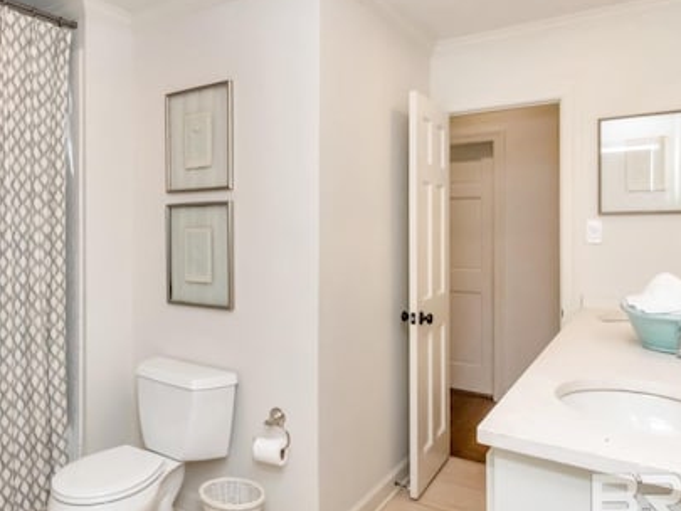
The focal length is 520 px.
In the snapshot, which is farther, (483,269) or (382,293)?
(483,269)

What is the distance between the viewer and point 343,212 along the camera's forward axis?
214cm

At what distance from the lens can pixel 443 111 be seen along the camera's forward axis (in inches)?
114

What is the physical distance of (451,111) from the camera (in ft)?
9.89

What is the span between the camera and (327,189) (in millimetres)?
2009

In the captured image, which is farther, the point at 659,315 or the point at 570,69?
the point at 570,69

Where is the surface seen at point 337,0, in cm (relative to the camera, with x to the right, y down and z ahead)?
(-2, -100, 206)

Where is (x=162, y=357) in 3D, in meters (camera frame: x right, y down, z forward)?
(-0.83, 0.47, 2.33)

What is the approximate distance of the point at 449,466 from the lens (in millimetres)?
2996

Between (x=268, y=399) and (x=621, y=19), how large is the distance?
2362 millimetres

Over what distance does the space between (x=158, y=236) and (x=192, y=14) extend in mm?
1005

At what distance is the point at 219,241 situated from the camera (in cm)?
218

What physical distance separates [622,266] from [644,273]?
90 mm

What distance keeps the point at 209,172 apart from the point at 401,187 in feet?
3.23

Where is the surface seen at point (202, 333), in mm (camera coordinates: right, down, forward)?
(-613, 346, 2242)

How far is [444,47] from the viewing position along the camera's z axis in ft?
9.81

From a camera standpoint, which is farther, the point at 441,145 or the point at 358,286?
the point at 441,145

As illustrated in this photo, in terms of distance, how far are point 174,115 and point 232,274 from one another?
0.81 m

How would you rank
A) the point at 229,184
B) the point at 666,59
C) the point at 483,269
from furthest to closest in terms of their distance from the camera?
1. the point at 483,269
2. the point at 666,59
3. the point at 229,184

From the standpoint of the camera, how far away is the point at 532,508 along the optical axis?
1.15 metres

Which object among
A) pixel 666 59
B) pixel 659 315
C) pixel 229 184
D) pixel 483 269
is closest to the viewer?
pixel 659 315

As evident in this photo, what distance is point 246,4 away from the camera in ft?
6.82

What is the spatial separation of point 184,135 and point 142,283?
2.45 ft
